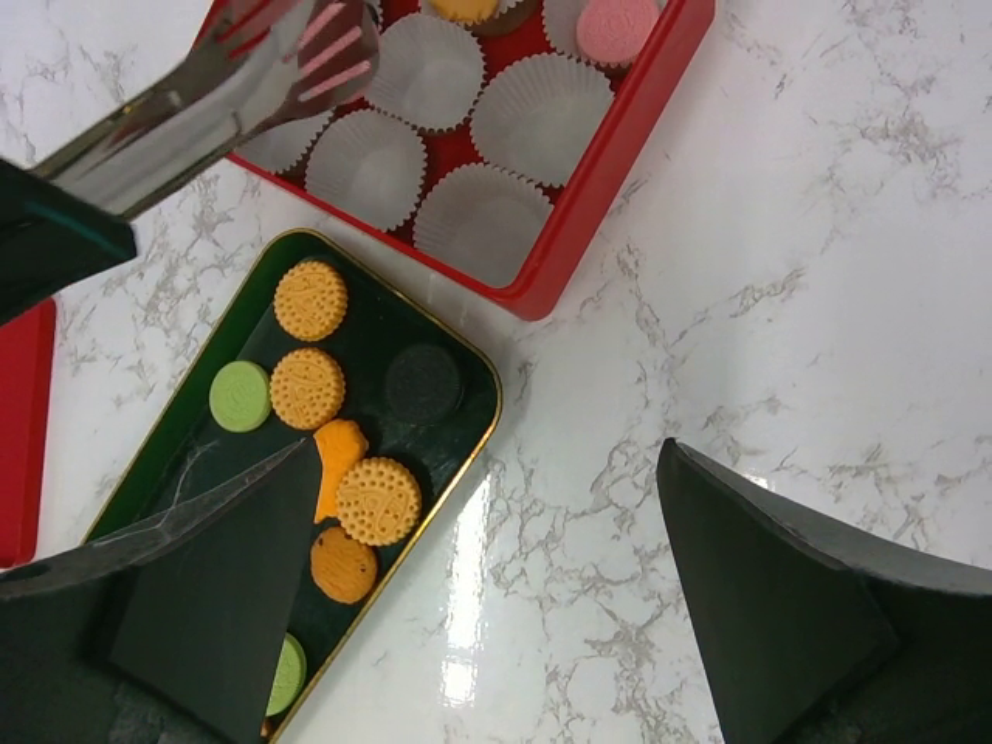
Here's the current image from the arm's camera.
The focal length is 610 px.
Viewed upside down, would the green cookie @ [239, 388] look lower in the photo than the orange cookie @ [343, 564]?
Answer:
Yes
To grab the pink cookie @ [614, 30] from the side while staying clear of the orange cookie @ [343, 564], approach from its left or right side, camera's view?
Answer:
Right
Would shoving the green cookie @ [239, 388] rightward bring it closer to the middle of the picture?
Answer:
Yes
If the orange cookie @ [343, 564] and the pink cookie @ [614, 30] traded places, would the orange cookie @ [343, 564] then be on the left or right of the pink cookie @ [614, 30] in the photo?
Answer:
Right
